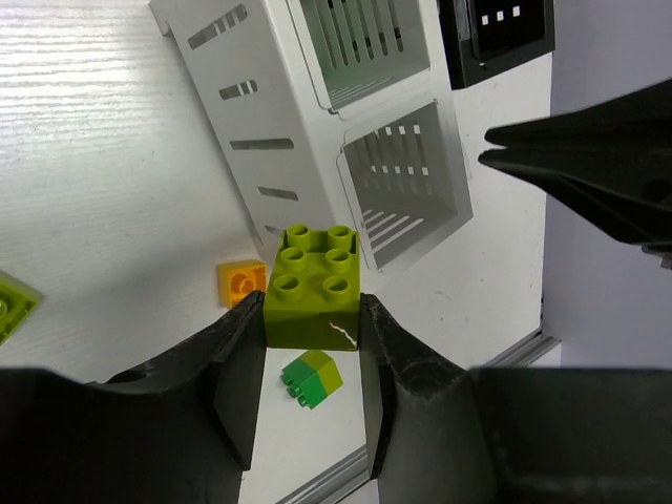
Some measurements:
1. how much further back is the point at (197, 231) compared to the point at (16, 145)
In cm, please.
7.2 centimetres
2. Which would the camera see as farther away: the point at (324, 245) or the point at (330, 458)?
the point at (330, 458)
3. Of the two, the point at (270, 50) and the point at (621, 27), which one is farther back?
the point at (621, 27)
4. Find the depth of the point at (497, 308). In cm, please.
56.6 centimetres
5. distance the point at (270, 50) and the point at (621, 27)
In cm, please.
54.0 centimetres
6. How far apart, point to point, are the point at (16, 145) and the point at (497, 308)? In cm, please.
54.6 centimetres
